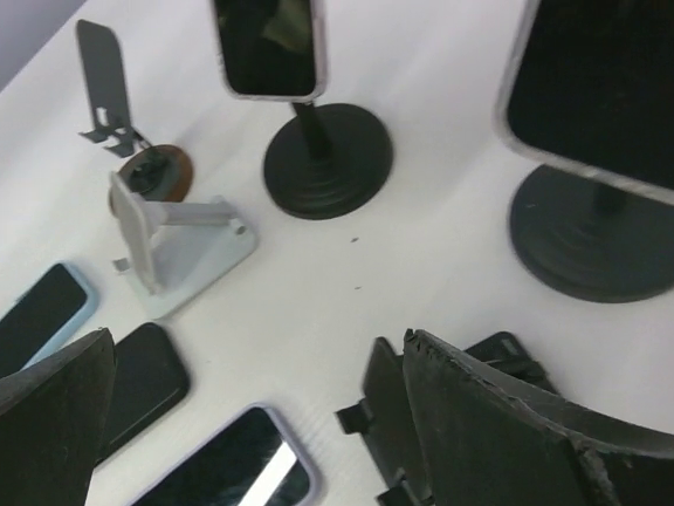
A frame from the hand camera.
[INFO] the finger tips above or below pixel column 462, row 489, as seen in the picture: above
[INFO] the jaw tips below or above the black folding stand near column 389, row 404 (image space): above
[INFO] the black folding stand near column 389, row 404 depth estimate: 264mm
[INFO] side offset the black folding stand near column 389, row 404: right: 67mm
